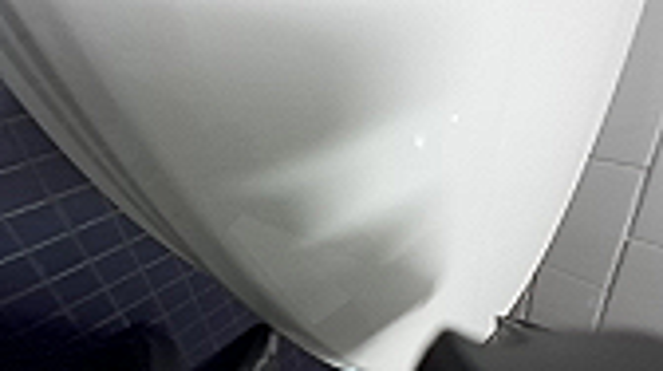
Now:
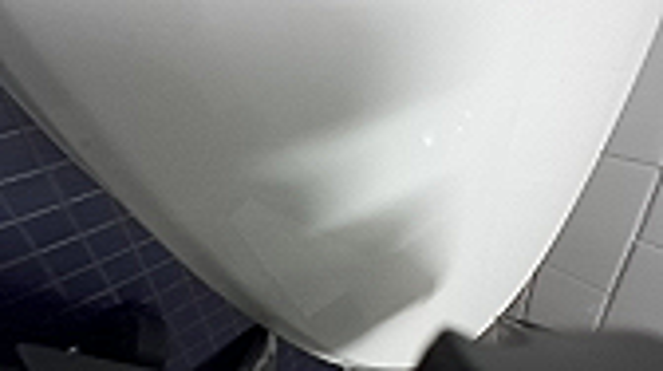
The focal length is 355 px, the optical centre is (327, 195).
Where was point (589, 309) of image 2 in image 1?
[589, 302]
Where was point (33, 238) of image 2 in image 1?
[43, 267]
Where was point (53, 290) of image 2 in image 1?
[64, 317]
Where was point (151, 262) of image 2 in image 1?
[160, 283]
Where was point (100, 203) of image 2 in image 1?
[105, 229]
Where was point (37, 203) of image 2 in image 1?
[45, 232]
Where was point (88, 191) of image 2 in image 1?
[92, 219]
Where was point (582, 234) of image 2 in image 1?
[576, 235]
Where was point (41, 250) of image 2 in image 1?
[52, 278]
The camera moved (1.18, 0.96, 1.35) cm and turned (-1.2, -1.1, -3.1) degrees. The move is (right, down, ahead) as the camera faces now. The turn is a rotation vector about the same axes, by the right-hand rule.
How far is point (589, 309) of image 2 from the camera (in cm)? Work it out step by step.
Same point in image 1: (589, 302)
Lens distortion: small
Without the rotation = (589, 302) rotated by (1.2, 1.1, 3.1) degrees = (592, 310)
Shift in x = 592 - 589 = 3 px, too small to triangulate
Depth by eye ≈ 41.1 cm
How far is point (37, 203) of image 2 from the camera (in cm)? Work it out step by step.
Same point in image 1: (45, 232)
Lens distortion: small
Without the rotation = (45, 232) rotated by (1.2, 1.1, 3.1) degrees = (55, 209)
Shift in x = 55 - 37 = 18 px
Pixels from centre = 55 - 327 = -272 px
Depth = (focal length × move right - pixels from centre × move ahead) / shift = (355 × 1.18 - (-272) × 1.35) / 18 = (418.9 - (-367.2)) / 18 = 786.1 / 18 = 43.7 cm
